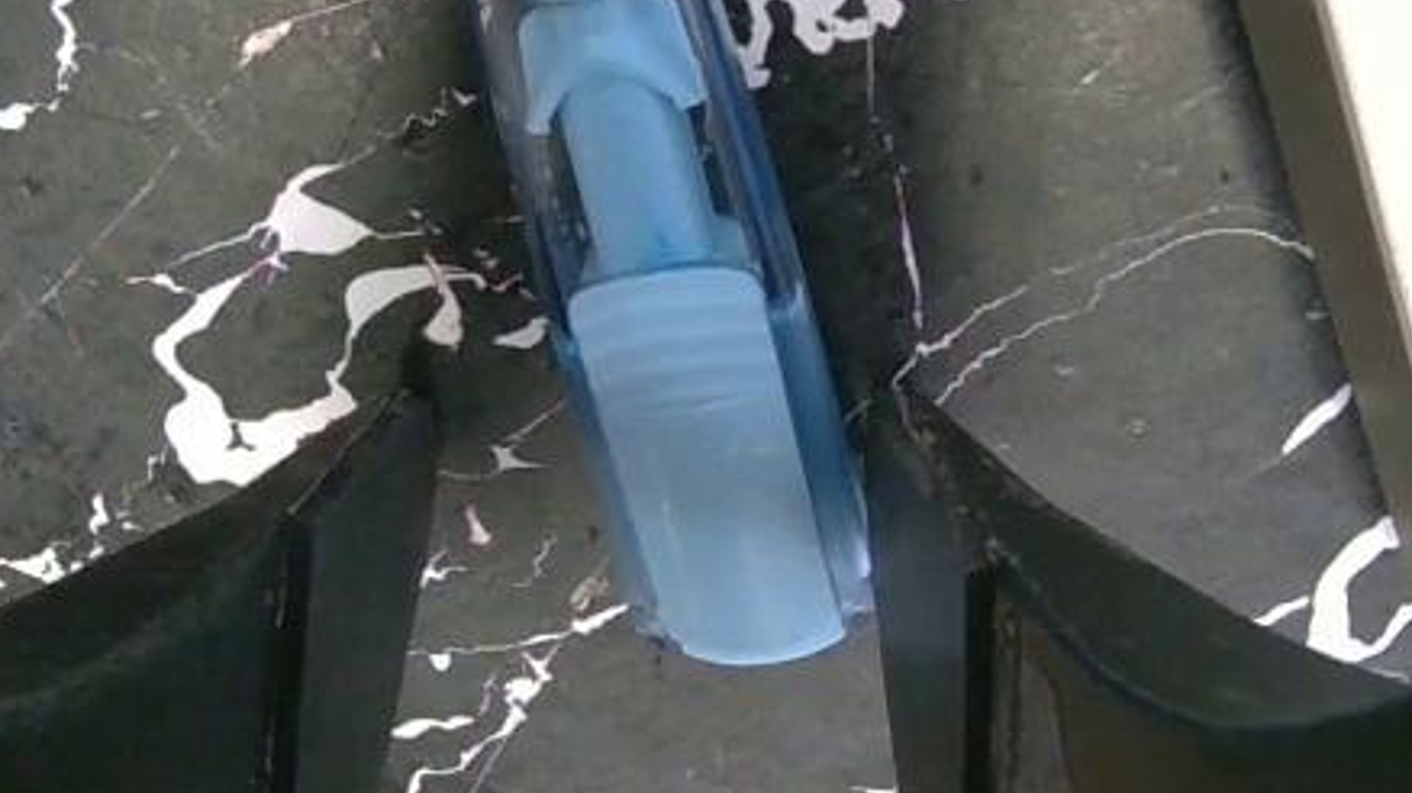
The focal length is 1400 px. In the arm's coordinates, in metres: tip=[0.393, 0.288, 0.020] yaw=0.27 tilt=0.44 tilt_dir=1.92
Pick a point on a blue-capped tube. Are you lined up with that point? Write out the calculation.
Blue-capped tube: at (614, 72)
Where the gripper would land: (641, 421)
Gap right in the picture ~ -0.001 m
Gap up in the picture ~ 0.043 m
Picture right, in the arm's axes = (cos(yaw), sin(yaw)) = (cos(0.27), sin(0.27)) = (0.964, 0.267)
Picture up, in the arm's axes = (-sin(yaw), cos(yaw)) = (-0.267, 0.964)
Move = gap right * picture right + gap up * picture up = -0.001 * (0.964, 0.267) + 0.043 * (-0.267, 0.964) = (-0.012, 0.041) m
Goal = tip + move = (0.393, 0.288) + (-0.012, 0.041) = (0.381, 0.329) m
Length of the move = sqrt((-0.012)**2 + 0.041**2) = 0.043 m
Lined up (within 0.02 m)? 0.043 >= 0.02, so no
